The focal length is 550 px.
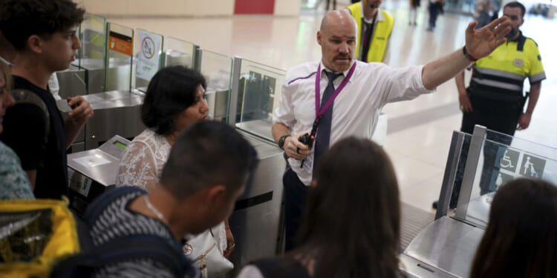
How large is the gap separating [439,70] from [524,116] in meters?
2.41

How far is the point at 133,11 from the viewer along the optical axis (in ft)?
40.5

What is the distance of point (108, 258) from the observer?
1087mm

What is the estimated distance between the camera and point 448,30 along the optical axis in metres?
17.7

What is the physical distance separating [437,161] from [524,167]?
3.36 metres

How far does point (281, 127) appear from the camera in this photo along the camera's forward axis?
2799 mm

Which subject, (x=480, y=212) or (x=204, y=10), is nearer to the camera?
(x=480, y=212)

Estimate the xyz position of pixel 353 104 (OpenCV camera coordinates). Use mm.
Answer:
(344, -161, 2527)

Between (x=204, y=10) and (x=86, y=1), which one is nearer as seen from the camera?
(x=86, y=1)

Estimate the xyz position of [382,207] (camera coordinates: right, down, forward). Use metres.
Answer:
(0.23, 0.15, 1.23)

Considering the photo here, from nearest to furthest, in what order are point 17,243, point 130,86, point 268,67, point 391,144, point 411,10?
point 17,243, point 268,67, point 130,86, point 391,144, point 411,10

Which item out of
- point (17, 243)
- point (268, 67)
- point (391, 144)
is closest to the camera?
point (17, 243)

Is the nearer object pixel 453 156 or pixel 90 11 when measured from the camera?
pixel 453 156

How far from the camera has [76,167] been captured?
8.98 ft

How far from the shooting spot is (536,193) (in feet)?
4.10

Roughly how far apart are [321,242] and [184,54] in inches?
122

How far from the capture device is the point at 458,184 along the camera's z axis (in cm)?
273

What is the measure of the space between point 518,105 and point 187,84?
2993 mm

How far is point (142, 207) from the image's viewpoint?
1260 mm

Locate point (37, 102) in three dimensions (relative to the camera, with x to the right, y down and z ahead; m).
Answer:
(-0.75, -0.11, 1.71)

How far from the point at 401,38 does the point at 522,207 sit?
1416 centimetres

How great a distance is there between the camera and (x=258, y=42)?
11.5 meters

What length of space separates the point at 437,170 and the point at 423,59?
691 centimetres
